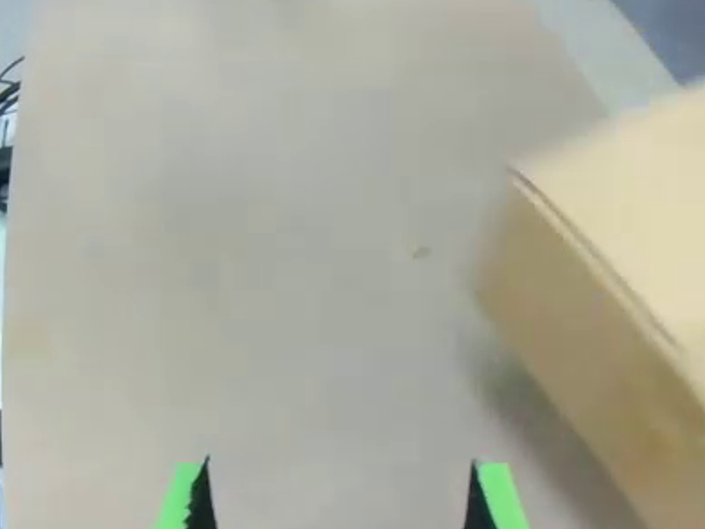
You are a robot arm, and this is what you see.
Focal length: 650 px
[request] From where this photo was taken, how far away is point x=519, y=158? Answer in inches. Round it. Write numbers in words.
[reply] twenty-three inches
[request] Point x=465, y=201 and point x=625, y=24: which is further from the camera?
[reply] point x=625, y=24
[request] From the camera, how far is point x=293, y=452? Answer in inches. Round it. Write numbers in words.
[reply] seventeen inches
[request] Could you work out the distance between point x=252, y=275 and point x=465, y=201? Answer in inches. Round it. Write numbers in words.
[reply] eight inches
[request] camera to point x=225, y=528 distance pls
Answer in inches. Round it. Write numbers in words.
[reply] sixteen inches
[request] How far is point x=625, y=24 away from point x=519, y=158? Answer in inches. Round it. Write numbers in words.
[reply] seventy-five inches
